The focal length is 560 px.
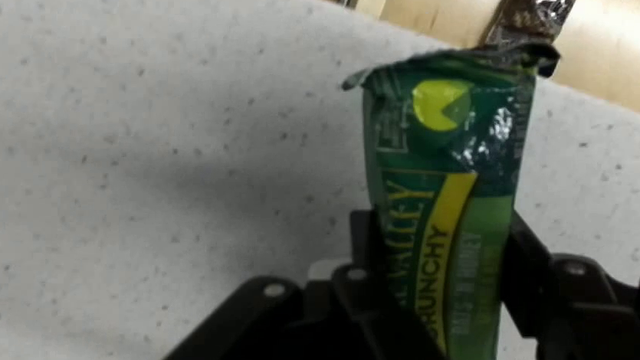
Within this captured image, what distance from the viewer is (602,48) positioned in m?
0.344

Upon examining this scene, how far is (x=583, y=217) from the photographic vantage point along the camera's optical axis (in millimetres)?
208

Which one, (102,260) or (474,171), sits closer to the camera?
(474,171)

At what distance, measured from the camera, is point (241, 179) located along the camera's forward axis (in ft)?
0.669

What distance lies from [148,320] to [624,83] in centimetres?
30.9

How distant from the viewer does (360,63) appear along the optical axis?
0.633 feet

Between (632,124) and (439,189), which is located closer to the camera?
(439,189)

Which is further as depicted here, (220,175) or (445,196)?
(220,175)

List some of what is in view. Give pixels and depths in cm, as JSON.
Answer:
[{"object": "green granola bar", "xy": [450, 146], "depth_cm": 13.6}]

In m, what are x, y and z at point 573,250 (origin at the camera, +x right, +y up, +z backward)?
(0.097, -0.027, -0.212)

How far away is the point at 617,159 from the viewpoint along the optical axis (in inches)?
7.94

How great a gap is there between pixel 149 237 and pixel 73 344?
5.5 cm

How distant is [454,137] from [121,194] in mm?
127

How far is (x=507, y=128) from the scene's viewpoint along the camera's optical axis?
137mm

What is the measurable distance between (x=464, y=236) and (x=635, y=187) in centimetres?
10.2

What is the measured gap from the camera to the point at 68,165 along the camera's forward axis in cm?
20.3

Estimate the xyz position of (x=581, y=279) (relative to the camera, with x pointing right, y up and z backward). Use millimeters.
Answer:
(57, -22, -121)

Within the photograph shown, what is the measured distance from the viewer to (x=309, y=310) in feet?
0.398
